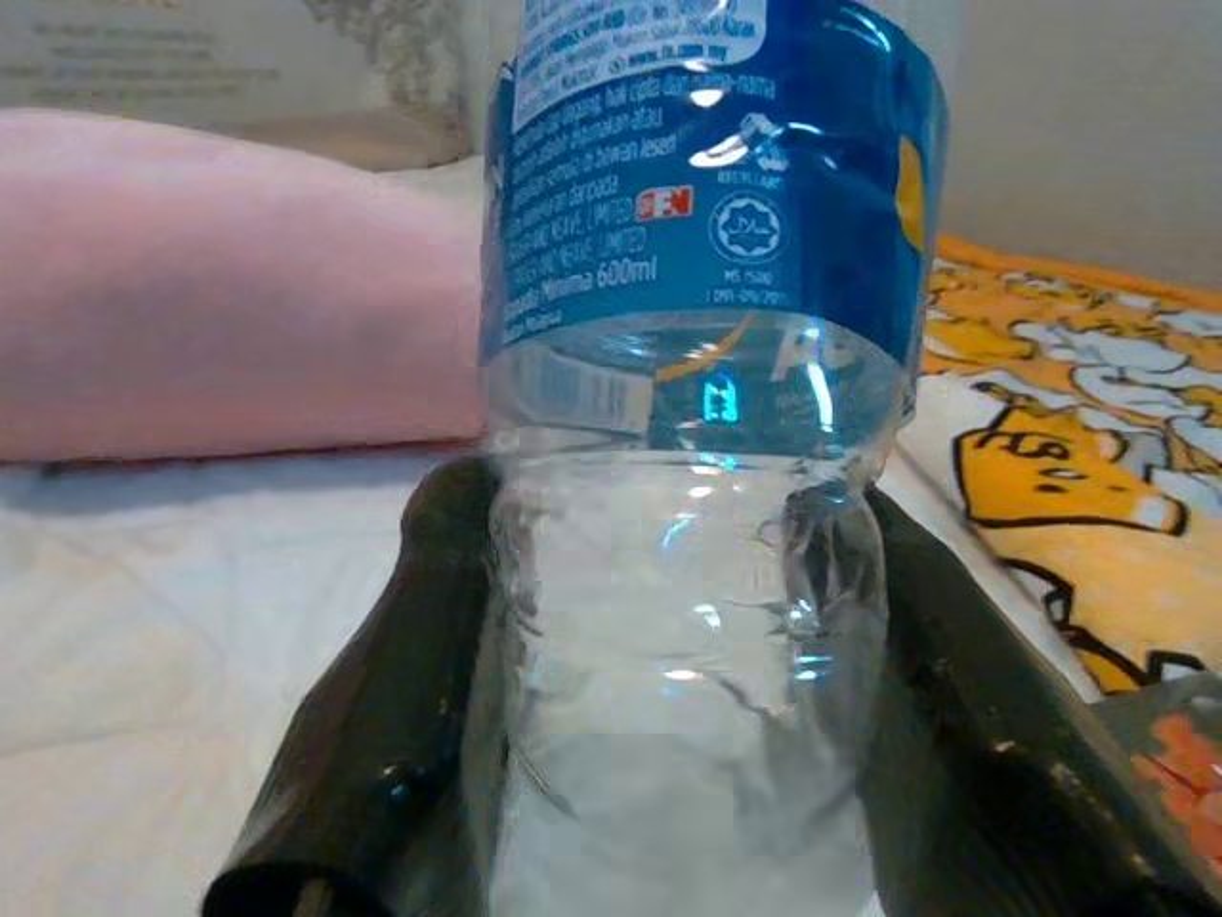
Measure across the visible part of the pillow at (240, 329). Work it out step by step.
Actual span ≈ 15.3 cm
Edges: (240, 142), (240, 453)
Span in pixels = 453 − 142 = 311 px
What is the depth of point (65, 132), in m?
0.36
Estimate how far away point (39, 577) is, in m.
0.32
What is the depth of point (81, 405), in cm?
33.7
